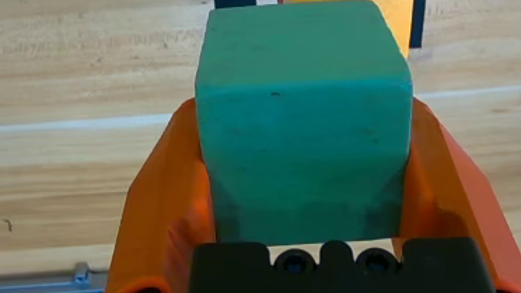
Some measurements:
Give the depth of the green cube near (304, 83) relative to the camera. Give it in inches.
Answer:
~4.1 inches
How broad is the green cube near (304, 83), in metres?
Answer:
~0.042 metres
